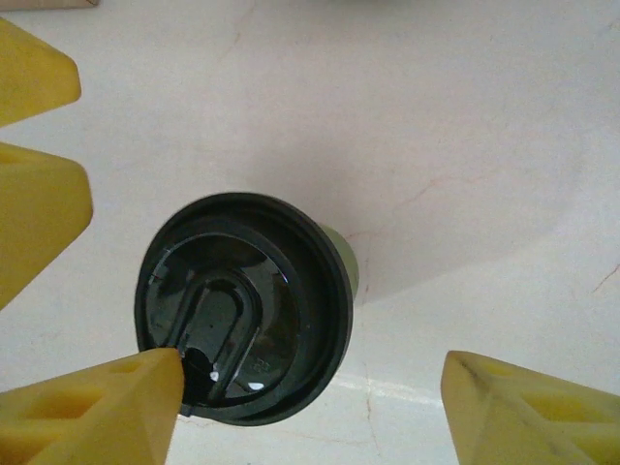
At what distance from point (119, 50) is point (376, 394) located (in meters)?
0.309

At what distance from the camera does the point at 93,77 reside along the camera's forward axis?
296 millimetres

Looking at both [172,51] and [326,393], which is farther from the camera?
[172,51]

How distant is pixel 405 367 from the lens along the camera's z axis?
23.3 cm

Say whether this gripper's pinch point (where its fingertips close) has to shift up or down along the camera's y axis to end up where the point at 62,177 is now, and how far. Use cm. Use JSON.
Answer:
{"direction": "up", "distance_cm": 4.4}

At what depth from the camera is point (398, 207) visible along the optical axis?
231 millimetres

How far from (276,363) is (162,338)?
46 mm

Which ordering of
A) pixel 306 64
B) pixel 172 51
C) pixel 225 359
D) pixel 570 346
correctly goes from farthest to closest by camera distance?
1. pixel 172 51
2. pixel 306 64
3. pixel 570 346
4. pixel 225 359

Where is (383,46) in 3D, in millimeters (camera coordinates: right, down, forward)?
(46, -113, 231)

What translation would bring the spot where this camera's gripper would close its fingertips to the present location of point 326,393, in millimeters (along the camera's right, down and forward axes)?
(11, 72, 154)

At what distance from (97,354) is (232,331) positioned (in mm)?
235

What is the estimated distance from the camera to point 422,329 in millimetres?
229

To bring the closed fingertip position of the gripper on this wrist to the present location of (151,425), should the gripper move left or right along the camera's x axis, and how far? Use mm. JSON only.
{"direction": "left", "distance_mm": 34}

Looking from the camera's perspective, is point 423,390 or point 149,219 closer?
point 423,390

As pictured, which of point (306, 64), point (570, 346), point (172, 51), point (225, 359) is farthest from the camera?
point (172, 51)

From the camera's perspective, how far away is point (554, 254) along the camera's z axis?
20.8cm

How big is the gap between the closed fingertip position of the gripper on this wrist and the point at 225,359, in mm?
48

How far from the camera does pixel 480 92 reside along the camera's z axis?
216 mm

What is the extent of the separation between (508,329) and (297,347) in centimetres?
14.9

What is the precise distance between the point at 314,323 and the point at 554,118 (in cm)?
17.9

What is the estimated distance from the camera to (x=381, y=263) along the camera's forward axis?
0.236 metres

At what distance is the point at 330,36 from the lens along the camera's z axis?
240 millimetres

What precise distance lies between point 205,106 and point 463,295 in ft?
0.693

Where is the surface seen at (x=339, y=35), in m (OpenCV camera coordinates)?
(0.020, -0.124, 0.238)

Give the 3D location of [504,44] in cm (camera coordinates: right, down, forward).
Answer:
(11.0, -10.6, 21.2)

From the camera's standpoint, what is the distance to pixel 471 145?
0.717 feet
